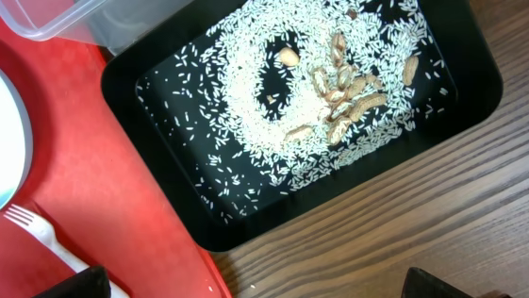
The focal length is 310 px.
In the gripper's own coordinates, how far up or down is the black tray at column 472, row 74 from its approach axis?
Go 4.1 centimeters up.

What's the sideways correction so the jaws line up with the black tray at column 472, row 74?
Looks like 16.9 centimeters right.

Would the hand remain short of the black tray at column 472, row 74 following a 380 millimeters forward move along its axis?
No

